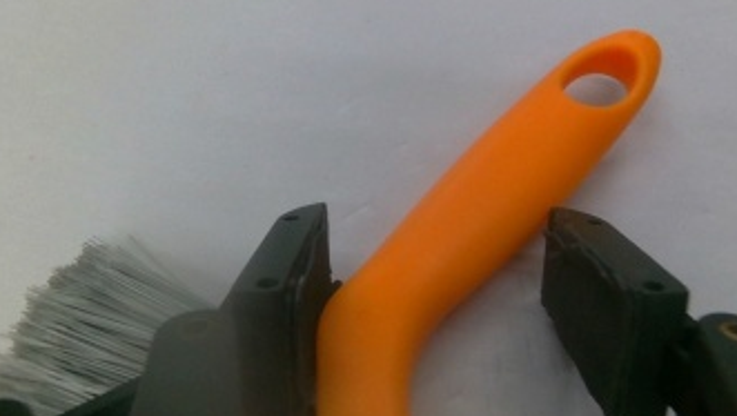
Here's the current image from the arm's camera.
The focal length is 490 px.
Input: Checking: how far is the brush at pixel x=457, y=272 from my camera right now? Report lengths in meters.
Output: 0.098
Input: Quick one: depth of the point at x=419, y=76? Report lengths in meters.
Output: 0.139
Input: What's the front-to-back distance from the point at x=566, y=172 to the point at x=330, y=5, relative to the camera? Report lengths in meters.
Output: 0.051
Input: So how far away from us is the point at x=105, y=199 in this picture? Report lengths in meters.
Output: 0.122
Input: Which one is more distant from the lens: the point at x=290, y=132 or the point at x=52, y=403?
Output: point at x=290, y=132
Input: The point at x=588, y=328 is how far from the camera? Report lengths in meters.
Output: 0.073
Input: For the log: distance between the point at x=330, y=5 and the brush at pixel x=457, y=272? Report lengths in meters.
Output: 0.101
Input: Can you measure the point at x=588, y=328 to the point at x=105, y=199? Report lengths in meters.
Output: 0.112
